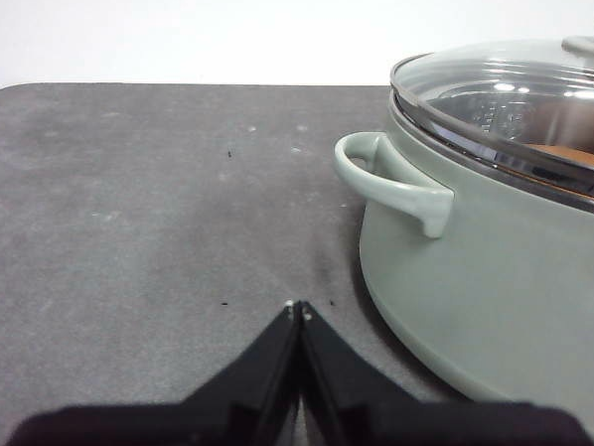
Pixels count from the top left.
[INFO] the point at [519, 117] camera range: 329 mm
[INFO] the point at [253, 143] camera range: 533 mm
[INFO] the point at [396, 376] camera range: 259 mm
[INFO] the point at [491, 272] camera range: 195 mm
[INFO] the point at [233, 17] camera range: 692 mm
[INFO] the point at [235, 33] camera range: 703 mm
